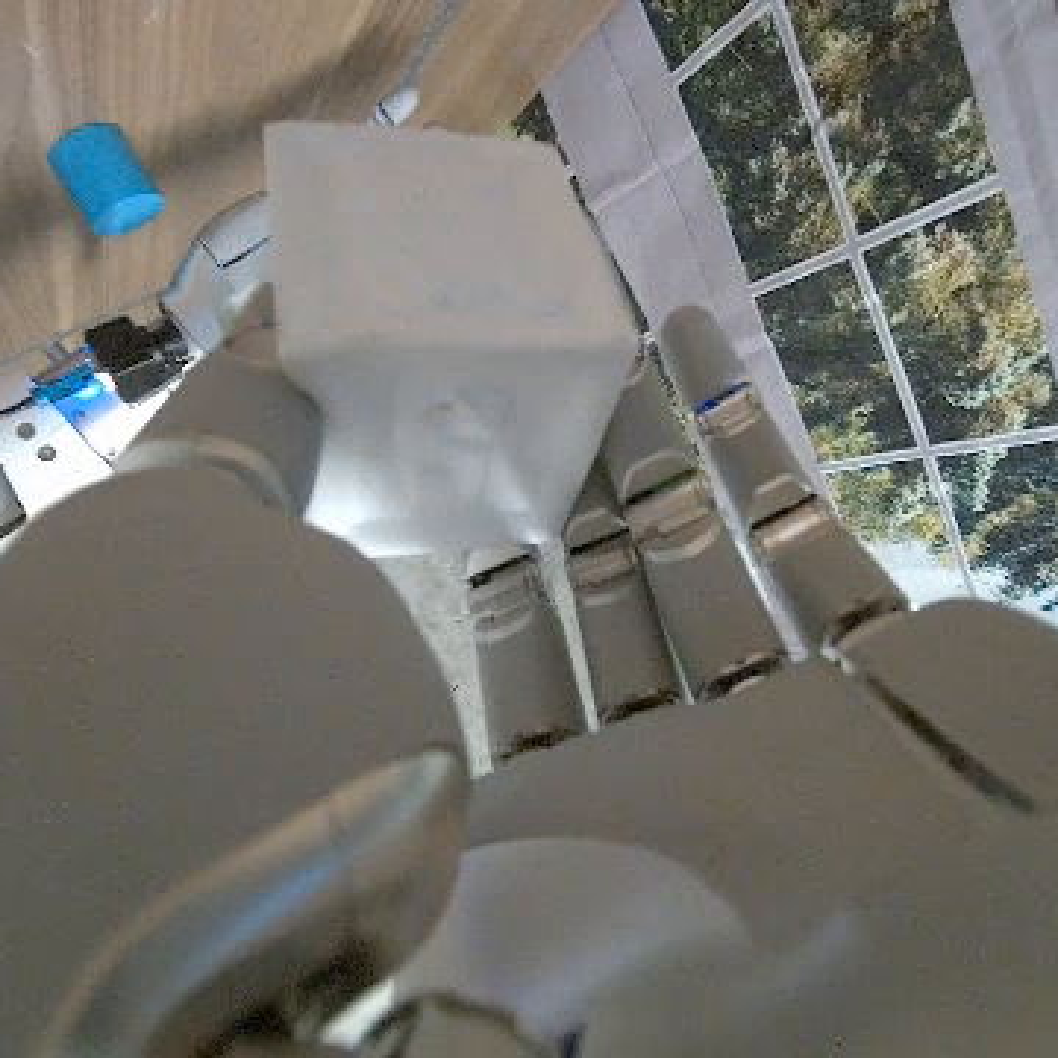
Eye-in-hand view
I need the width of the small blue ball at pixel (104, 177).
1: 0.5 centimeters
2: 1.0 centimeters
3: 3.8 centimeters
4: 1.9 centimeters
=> 3
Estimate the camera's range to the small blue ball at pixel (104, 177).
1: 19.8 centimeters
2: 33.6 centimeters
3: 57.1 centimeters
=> 2
